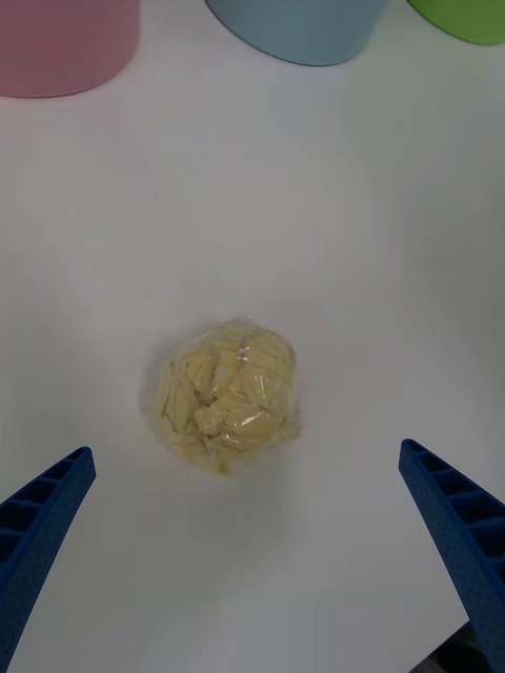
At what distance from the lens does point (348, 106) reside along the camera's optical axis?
32.0 cm

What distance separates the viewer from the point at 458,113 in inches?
13.86

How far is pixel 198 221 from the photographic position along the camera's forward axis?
0.253 meters

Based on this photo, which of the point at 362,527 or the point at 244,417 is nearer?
the point at 244,417

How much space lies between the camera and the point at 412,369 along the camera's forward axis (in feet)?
0.833

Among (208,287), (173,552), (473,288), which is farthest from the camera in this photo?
(473,288)

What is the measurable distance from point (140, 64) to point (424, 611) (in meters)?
0.376

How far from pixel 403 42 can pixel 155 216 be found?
0.296m

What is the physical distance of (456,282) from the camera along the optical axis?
28.6 centimetres

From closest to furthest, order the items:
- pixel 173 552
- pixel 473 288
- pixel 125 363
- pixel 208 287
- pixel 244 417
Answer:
pixel 244 417 < pixel 173 552 < pixel 125 363 < pixel 208 287 < pixel 473 288

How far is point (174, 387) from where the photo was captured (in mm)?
170

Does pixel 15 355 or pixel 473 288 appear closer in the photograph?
pixel 15 355

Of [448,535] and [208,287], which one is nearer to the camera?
[448,535]

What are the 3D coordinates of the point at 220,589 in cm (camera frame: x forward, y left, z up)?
(19.1, 1.4, -11.7)

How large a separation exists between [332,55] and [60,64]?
200 millimetres

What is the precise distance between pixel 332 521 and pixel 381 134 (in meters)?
0.281

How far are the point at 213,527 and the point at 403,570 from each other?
0.104 metres

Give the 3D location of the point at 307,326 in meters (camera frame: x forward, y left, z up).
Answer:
(0.246, -0.034, 0.007)

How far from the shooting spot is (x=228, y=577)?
7.63 inches

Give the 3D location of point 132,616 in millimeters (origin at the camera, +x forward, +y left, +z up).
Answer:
(180, 52, -122)

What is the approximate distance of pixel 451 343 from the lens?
0.268 m

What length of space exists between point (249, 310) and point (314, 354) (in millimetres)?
45

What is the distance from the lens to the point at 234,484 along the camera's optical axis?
20.8cm
